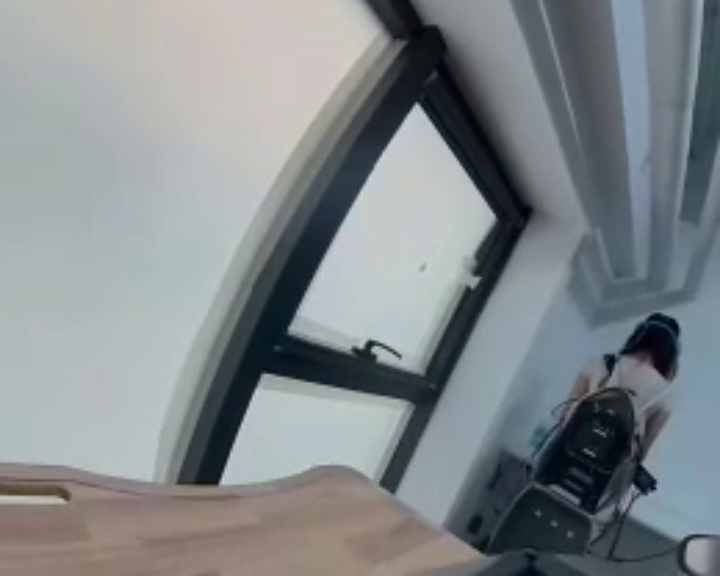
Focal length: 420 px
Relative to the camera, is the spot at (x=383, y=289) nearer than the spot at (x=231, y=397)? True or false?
false
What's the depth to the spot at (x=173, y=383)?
~994 mm
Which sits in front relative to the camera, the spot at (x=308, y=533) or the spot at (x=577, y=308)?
the spot at (x=308, y=533)
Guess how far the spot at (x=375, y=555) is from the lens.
~610 mm
